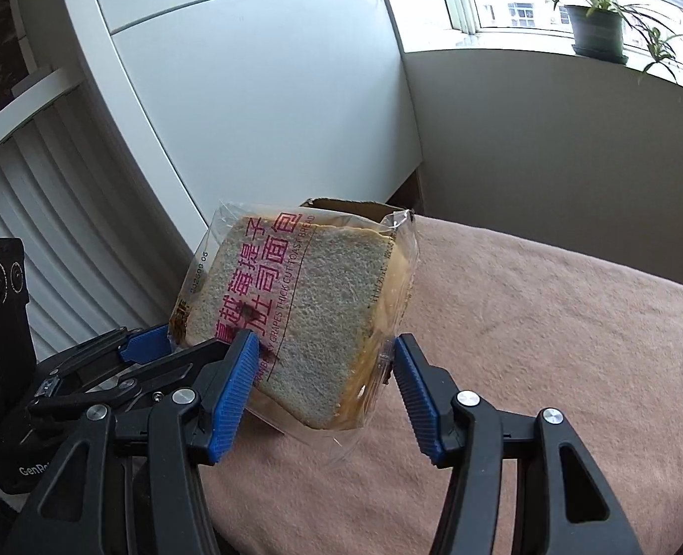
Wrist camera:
Measure the straight-line distance from the spot at pixel [272, 137] to the spot at pixel [475, 326].
1. 14 inches 2. 7 inches 3. 62 inches 4. 30 inches
1
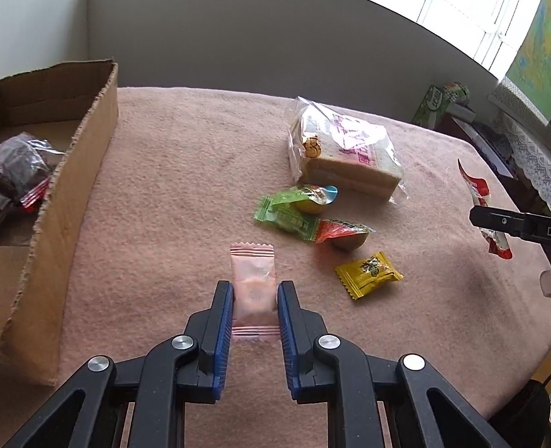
Measure the straight-line distance from the spot at pixel [388, 145] to the spot at pixel [371, 41].
1. 25 inches 2. 47 inches 3. 87 inches
1
